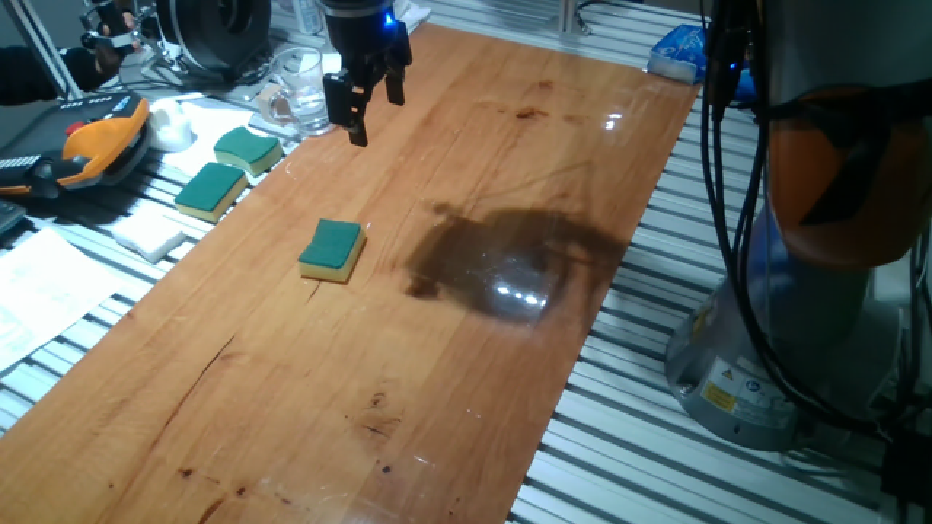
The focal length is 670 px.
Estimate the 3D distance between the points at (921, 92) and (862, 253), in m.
0.117
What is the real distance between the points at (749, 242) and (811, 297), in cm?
8.1
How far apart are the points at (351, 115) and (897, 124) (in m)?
0.524
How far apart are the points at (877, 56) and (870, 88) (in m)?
0.021
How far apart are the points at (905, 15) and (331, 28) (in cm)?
52.3
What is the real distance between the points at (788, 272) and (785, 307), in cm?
12.0
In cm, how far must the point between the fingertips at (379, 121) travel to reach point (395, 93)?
4.5
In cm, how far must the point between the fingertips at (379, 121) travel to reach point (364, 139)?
5.0
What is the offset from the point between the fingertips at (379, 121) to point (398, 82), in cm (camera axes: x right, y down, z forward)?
2.4, -4.9, -0.2
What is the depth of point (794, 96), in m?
0.480
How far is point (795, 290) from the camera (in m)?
0.651
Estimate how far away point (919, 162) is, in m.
0.457
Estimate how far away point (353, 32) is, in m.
0.707
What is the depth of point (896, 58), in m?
0.439
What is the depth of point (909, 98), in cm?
44.5
